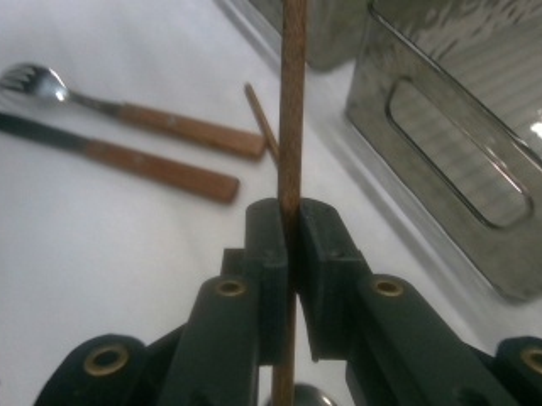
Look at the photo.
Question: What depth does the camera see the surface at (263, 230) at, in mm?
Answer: 82

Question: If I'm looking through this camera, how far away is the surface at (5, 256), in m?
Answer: 0.196

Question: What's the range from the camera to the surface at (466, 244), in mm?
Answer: 193

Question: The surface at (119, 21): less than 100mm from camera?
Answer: No

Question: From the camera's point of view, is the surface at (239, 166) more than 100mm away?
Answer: Yes

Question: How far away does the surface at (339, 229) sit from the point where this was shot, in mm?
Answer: 83

